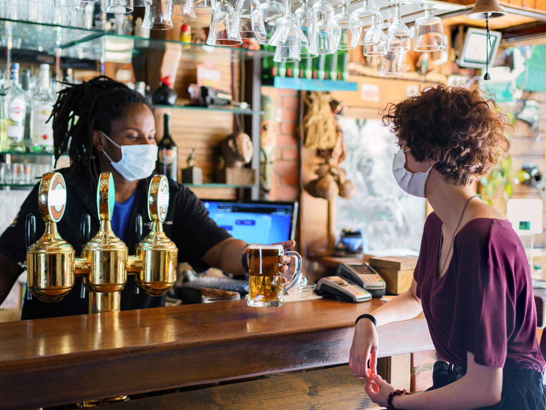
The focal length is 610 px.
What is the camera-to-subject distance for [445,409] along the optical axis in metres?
1.30

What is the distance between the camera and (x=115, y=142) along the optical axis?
2120 mm

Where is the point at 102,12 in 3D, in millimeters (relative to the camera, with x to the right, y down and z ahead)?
(-825, -930, 2982)

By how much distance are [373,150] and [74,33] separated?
2118mm

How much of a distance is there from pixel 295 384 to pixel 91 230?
0.86 m

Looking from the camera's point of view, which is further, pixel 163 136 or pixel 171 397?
pixel 163 136

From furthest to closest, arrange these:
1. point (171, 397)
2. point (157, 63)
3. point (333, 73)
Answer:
point (333, 73) → point (157, 63) → point (171, 397)

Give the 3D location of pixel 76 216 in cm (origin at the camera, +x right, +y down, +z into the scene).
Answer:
(-66, 4, 207)

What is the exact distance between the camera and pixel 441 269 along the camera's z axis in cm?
148

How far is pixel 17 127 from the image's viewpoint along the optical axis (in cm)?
277

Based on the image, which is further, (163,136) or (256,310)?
(163,136)

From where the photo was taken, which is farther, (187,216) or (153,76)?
(153,76)

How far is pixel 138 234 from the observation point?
1580 mm

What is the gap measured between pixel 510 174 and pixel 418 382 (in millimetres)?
3307

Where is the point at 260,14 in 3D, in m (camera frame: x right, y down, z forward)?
(-0.04, -0.54, 1.75)

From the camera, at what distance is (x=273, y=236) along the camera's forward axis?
3089 mm

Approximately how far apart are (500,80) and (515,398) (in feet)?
12.4

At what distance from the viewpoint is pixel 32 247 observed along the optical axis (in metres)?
1.37

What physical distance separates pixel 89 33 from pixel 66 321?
1795mm

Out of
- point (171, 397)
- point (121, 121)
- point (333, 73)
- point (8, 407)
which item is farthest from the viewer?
point (333, 73)

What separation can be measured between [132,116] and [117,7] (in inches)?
21.3

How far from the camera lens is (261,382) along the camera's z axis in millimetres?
1753

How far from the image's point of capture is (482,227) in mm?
1304
